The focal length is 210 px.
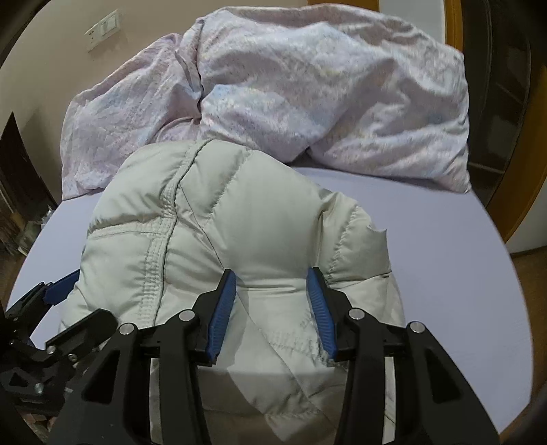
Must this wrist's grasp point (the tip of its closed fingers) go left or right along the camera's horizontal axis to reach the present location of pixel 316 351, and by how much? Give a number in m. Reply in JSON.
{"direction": "right", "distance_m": 0.020}

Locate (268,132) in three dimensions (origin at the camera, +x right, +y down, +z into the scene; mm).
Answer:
(-6, -155, 343)

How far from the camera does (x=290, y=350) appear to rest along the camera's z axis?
8.7 cm

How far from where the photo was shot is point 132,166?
0.144 metres

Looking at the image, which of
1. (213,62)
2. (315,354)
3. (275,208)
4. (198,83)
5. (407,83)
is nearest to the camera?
(315,354)

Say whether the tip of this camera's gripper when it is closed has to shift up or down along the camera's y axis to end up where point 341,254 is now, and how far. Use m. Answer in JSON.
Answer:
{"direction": "up", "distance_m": 0.019}

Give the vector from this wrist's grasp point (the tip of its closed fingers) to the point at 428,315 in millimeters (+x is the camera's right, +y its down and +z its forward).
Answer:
(182, 73, 50)

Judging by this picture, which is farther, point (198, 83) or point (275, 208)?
point (198, 83)

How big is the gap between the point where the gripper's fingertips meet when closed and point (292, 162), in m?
0.311

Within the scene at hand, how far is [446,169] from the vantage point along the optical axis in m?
0.294

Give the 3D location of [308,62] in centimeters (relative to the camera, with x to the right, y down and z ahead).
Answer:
(5.8, -25.5, 26.3)

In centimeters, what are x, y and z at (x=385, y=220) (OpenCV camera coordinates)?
(17.0, -0.3, 28.5)

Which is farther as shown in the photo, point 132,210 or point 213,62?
point 213,62

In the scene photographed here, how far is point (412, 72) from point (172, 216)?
41.6cm

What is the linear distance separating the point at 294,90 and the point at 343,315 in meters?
0.343

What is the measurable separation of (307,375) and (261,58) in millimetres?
405

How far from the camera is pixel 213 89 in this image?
0.348m

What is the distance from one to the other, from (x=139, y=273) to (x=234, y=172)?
0.087m

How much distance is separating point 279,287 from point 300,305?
0.67 inches

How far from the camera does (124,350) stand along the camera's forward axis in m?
0.049

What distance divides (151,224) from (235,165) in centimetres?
6.7

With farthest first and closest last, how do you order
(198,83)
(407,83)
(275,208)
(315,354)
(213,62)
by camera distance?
(198,83) > (213,62) > (407,83) > (275,208) > (315,354)

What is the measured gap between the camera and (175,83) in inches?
12.87

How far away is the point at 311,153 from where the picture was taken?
375mm

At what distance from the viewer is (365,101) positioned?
0.954 ft

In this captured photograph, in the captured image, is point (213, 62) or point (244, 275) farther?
point (213, 62)

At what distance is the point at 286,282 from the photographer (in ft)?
0.391
